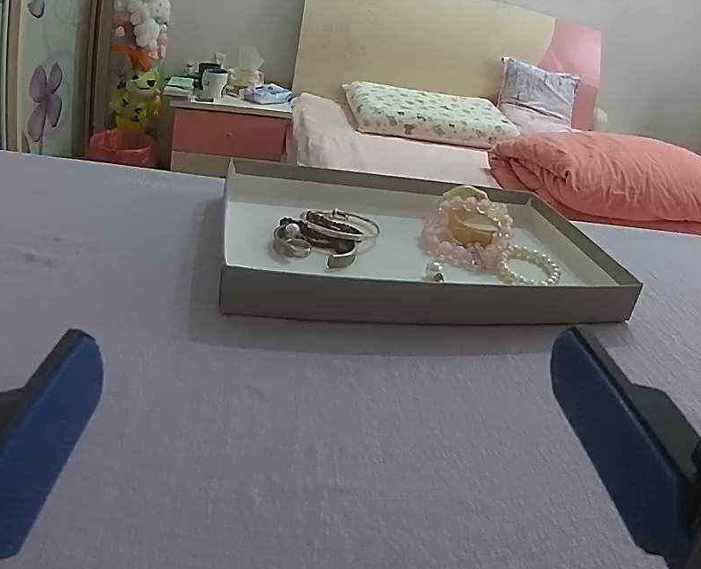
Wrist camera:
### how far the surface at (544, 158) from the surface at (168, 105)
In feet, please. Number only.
4.5

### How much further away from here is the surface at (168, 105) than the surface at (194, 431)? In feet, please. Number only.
5.5

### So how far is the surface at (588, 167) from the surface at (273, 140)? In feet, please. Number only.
3.9

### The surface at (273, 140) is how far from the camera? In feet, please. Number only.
6.6

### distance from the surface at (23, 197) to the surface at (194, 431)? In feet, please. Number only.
1.0

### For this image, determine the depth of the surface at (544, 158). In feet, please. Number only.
4.7

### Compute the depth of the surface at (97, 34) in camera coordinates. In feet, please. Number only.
6.3

